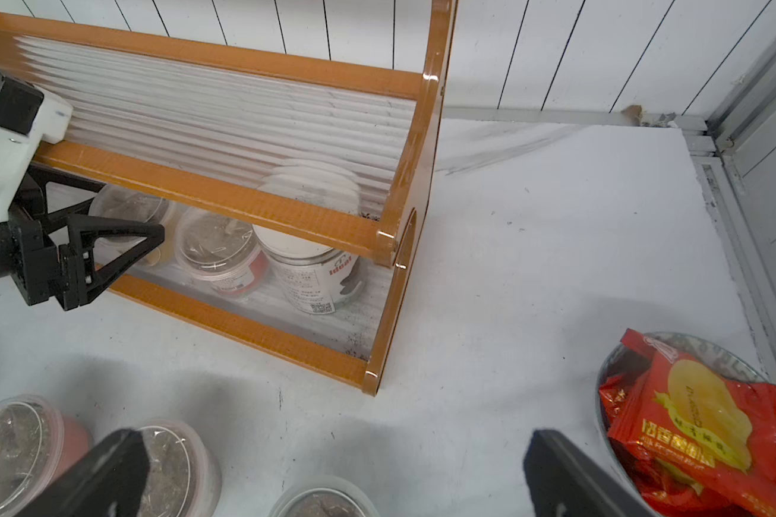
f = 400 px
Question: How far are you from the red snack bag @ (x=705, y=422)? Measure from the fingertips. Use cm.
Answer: 27.8

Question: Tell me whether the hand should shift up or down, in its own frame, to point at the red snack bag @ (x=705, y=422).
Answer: down

